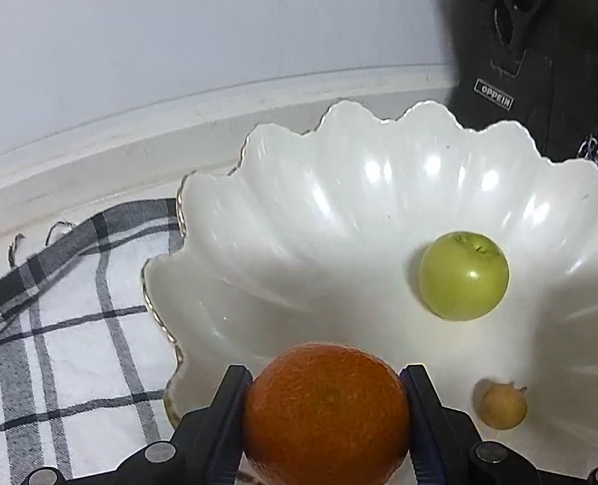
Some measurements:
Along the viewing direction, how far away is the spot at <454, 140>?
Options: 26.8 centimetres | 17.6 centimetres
26.8 centimetres
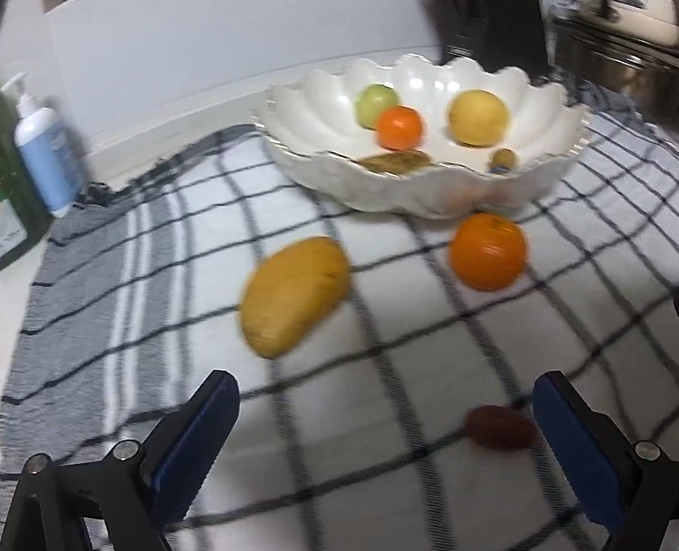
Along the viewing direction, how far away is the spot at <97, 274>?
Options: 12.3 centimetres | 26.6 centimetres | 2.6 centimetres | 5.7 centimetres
26.6 centimetres
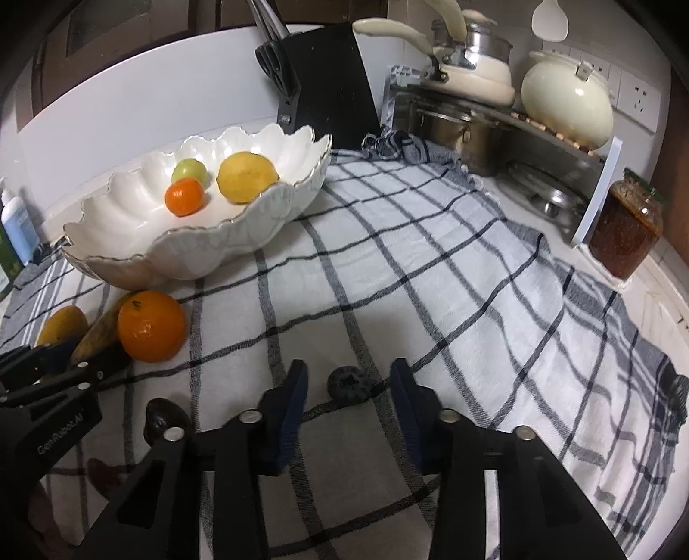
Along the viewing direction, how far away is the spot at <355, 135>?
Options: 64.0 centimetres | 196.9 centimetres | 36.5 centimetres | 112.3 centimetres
36.5 centimetres
